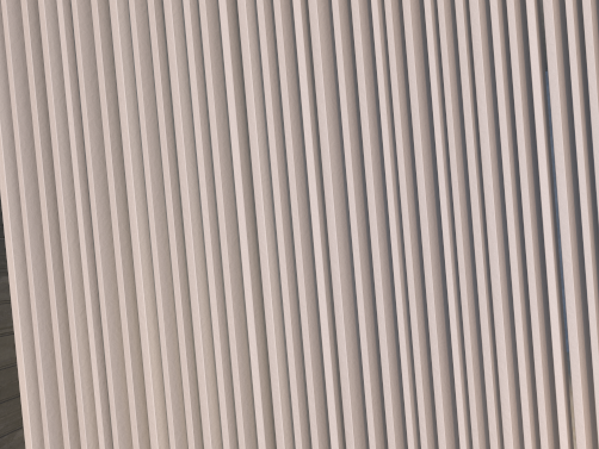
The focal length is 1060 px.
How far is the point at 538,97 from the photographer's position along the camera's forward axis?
1.71m

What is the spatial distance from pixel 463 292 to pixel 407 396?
192 mm

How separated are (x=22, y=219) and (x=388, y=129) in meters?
0.62

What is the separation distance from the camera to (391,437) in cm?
170

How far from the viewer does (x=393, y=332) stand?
1729mm

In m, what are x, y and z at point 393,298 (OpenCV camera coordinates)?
(0.15, 0.12, 1.74)

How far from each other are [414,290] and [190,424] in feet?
1.41

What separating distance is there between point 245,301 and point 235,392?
0.50 feet

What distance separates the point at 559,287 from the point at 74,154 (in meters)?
0.82

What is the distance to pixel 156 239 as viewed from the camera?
174 cm

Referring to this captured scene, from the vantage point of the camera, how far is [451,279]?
1.71m

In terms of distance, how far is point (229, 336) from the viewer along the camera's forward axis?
173 centimetres

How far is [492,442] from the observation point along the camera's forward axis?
169 cm

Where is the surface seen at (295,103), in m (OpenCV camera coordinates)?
(-0.01, -0.20, 1.75)

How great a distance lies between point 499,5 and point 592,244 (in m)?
0.41

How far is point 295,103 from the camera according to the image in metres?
1.75

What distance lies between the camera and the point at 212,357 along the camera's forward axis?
1747 mm

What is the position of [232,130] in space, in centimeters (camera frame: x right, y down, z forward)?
(-11, -15, 174)
